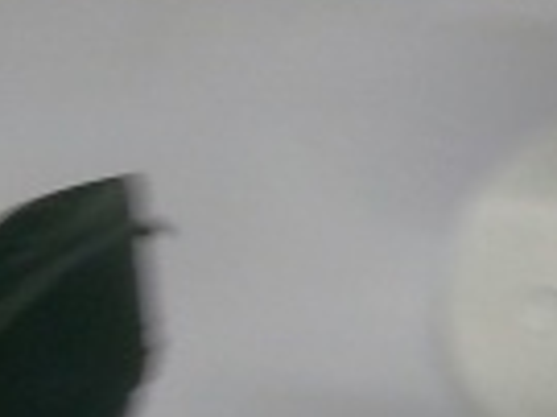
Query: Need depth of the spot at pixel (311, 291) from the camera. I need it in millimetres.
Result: Close to 241 mm.
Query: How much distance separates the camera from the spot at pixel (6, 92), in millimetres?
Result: Depth: 371 mm.
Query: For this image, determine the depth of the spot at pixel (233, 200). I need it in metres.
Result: Roughly 0.279 m from the viewpoint.
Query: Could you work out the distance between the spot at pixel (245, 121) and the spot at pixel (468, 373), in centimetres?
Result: Best guess: 15.4 cm.
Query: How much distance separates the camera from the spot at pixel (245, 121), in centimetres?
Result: 30.6 cm.
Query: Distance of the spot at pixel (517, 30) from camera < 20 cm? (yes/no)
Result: No
